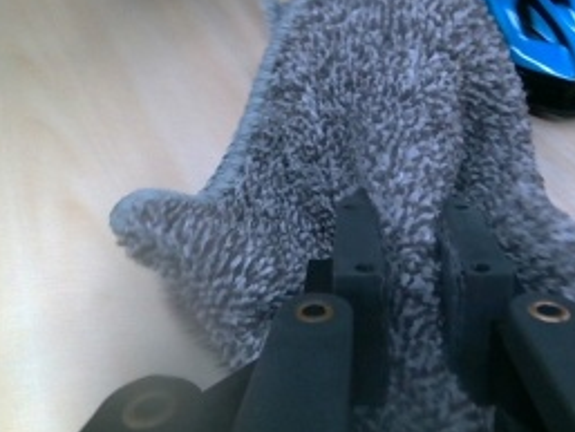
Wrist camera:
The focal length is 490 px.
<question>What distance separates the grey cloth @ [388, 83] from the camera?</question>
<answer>0.094 m.</answer>
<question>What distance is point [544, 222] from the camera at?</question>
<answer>0.090 m.</answer>
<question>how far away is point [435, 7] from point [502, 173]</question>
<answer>0.040 m.</answer>
